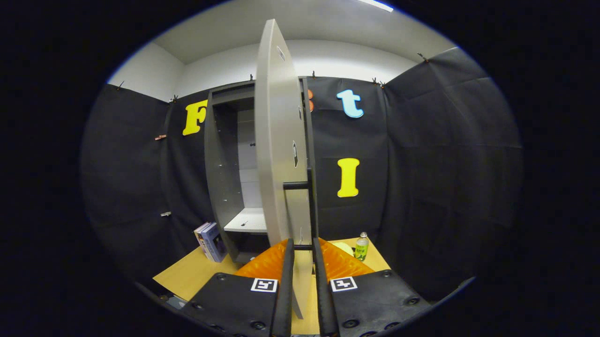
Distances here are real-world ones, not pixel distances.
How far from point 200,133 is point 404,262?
176.6 cm

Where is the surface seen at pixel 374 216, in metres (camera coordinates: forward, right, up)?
(1.027, 0.528, -0.364)

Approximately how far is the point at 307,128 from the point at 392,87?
3.002 feet

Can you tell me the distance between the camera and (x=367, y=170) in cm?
98.7

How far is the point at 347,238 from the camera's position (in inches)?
40.95

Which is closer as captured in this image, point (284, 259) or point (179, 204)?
point (284, 259)

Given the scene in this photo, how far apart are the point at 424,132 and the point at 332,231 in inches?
38.13

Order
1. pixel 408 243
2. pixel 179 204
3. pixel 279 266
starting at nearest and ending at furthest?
pixel 279 266, pixel 408 243, pixel 179 204

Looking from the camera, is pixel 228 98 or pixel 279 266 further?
pixel 228 98

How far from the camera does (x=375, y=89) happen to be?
0.93m

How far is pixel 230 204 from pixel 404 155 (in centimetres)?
104.3

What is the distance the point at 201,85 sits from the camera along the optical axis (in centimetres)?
82.0

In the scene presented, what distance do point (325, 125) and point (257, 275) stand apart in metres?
0.99

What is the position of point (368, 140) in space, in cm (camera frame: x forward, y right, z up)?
(96.5, 44.5, 27.2)

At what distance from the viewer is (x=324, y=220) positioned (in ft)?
3.33

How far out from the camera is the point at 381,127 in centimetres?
95.8

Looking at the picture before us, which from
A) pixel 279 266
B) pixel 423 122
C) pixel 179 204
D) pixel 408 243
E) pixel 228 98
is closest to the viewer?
pixel 279 266

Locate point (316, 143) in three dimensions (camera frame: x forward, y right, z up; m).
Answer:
(0.954, 0.081, 0.227)

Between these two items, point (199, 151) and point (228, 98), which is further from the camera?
point (199, 151)

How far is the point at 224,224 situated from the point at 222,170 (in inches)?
9.77

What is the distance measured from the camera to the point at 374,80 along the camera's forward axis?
0.91 m

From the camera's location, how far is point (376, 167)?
3.235 ft

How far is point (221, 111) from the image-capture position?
533 millimetres
